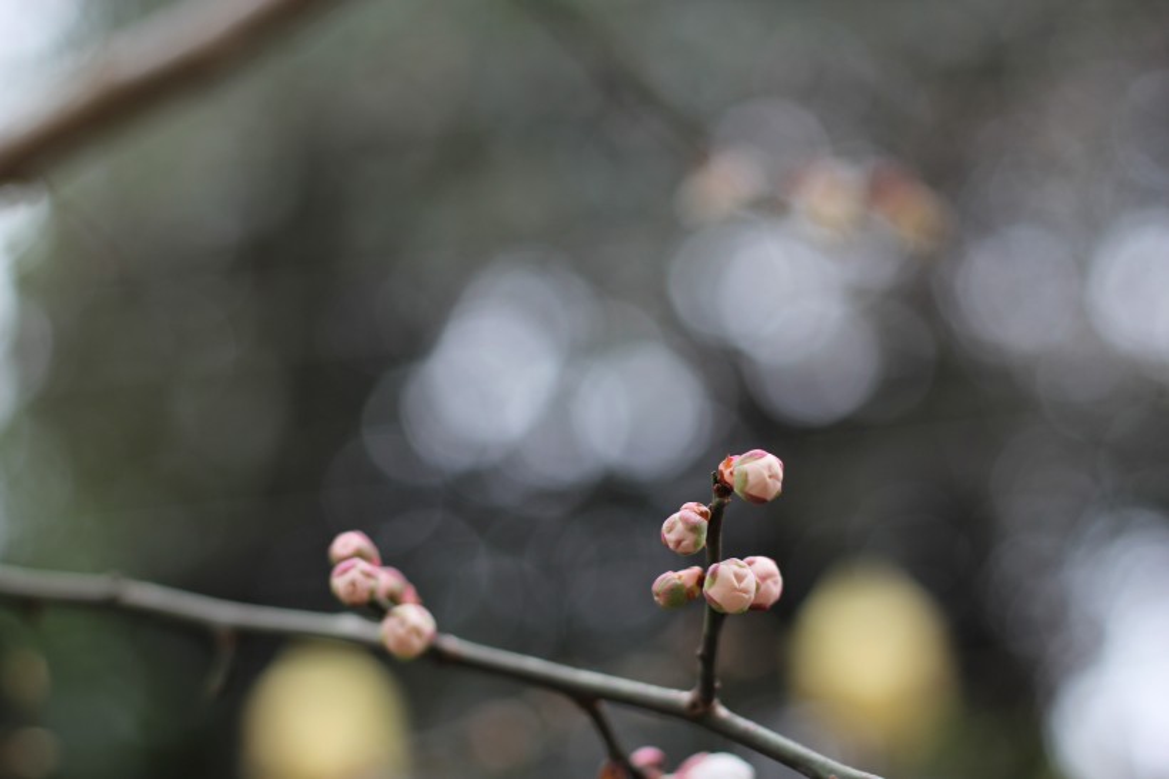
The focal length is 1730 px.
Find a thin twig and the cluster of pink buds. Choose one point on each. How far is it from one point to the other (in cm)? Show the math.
Thin twig: pixel (712, 617), depth ≈ 19.1 cm
Cluster of pink buds: pixel (730, 571), depth ≈ 18.3 cm
Difference in the image plane ≈ 0.6 cm
Depth difference = 19.1 - 18.3 = 0.8 cm
Straight-line distance = sqrt(difference in the image plane^2 + depth difference^2) = sqrt(0.6^2 + 0.8^2) = 1.0 cm
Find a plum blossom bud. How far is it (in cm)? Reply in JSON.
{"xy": [714, 766], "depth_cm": 20.2}
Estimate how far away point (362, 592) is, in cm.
21.5
